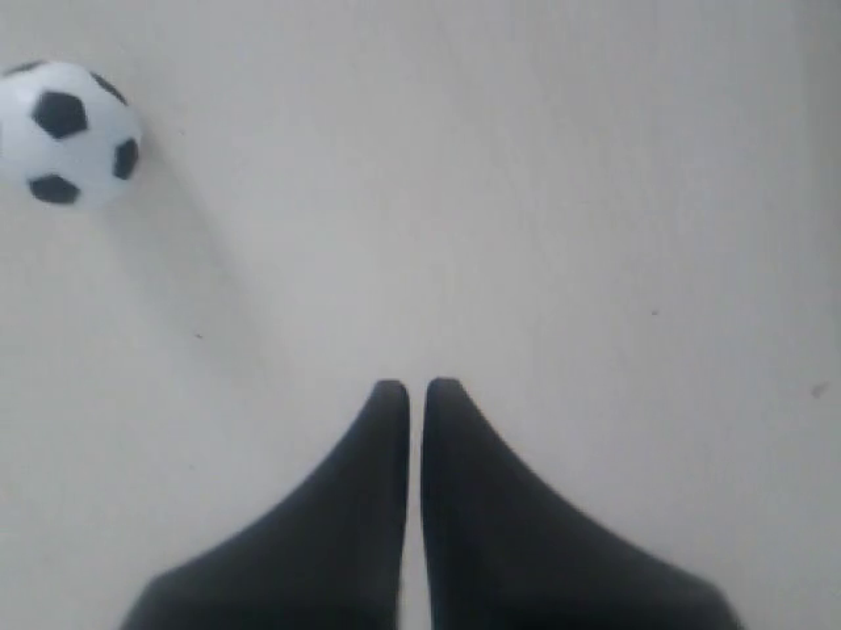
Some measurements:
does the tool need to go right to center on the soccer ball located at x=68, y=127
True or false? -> false
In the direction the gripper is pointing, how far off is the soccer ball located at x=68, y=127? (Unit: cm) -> That'd be 4.8 centimetres.
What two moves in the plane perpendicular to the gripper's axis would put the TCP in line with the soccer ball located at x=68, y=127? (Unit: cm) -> It's 7.9 centimetres left and 5.4 centimetres up.
